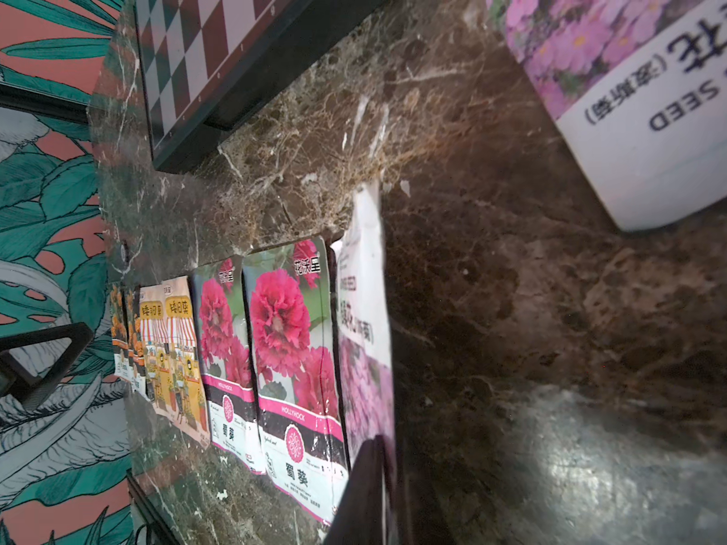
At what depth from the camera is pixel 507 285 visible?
0.378 feet

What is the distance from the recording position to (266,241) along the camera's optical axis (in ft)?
0.77

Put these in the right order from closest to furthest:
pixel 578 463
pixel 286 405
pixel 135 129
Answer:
1. pixel 578 463
2. pixel 286 405
3. pixel 135 129

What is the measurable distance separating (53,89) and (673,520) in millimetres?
940

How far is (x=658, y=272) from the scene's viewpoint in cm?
8.5

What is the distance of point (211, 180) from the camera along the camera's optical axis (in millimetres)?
291

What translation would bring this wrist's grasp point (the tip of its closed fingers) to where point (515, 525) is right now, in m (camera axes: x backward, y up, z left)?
(-0.023, -0.042, -0.054)

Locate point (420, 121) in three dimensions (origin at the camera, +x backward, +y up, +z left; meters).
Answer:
(-0.138, 0.063, -0.026)

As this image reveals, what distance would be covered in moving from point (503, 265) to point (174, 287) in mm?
379

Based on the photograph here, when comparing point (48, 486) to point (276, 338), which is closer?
point (276, 338)

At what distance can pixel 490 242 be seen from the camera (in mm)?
119

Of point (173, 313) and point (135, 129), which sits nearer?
point (173, 313)

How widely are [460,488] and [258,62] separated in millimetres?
228

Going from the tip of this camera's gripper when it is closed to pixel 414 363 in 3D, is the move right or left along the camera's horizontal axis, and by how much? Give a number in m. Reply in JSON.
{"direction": "right", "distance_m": 0.018}

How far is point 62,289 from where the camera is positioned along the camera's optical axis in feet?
2.13

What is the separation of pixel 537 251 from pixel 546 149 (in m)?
0.03

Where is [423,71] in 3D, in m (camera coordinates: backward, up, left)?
(-0.136, 0.083, -0.027)

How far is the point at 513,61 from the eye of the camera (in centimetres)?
11.1

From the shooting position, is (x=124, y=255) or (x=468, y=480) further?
(x=124, y=255)

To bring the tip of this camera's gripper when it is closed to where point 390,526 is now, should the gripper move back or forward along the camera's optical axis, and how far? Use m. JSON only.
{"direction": "back", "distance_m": 0.019}

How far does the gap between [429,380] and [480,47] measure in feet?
0.43

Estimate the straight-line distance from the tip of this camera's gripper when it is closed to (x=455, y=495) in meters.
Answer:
0.07

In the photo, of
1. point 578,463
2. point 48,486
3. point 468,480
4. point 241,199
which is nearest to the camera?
point 578,463

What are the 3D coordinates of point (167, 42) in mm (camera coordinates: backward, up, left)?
(-256, 169, 153)

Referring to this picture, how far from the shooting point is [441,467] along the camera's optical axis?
139mm

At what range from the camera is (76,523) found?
639 mm

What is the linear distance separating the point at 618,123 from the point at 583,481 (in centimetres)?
11.0
